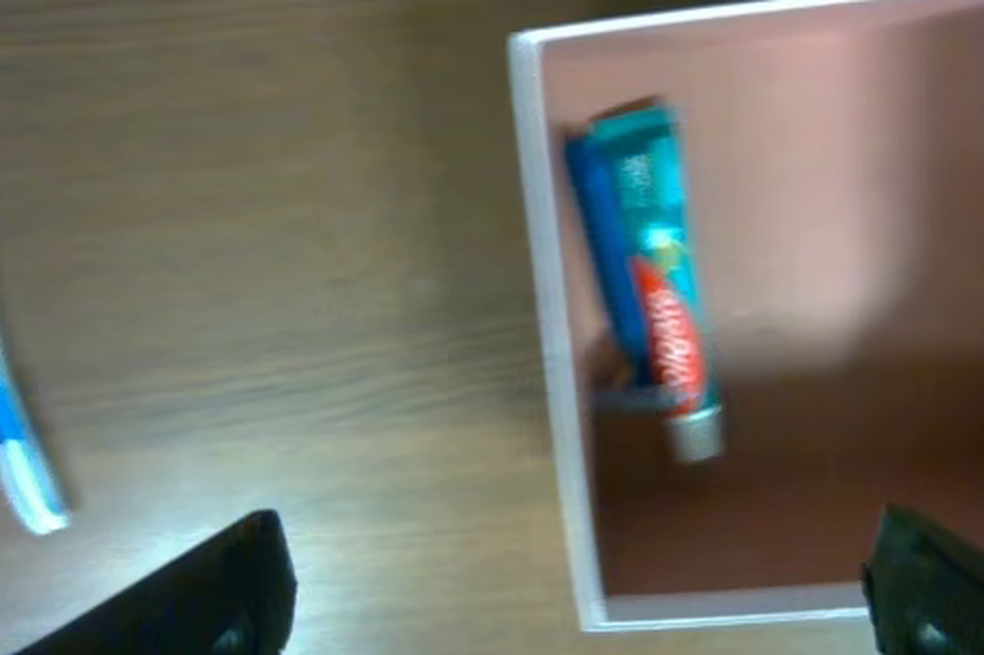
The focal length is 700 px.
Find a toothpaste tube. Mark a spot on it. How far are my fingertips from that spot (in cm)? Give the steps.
Where the fingertips would meet: at (581, 545), depth ≈ 9.5 cm
Toothpaste tube: at (635, 135), depth ≈ 27.6 cm
Forward = object depth - fingertip depth = 27.6 - 9.5 = 18.1 cm
Right of the fingertips ≈ 1.9 cm
Down from the fingertips ≈ -9.9 cm
Straight-line distance = √(forward² + right² + down²) = √(18.1² + 1.9² + (-9.9)²) = 20.7 cm
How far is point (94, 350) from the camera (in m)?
0.312
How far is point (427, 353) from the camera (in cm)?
30.8
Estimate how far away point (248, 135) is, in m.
0.287
